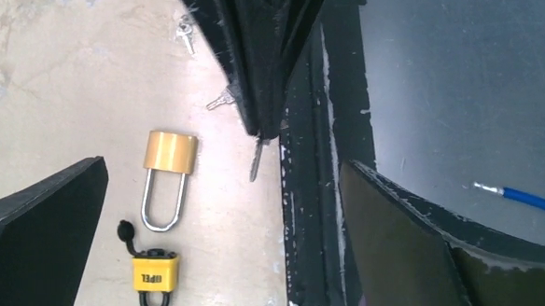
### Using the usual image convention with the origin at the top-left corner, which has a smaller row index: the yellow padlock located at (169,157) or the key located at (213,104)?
the key

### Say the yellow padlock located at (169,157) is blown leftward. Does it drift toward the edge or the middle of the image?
the edge

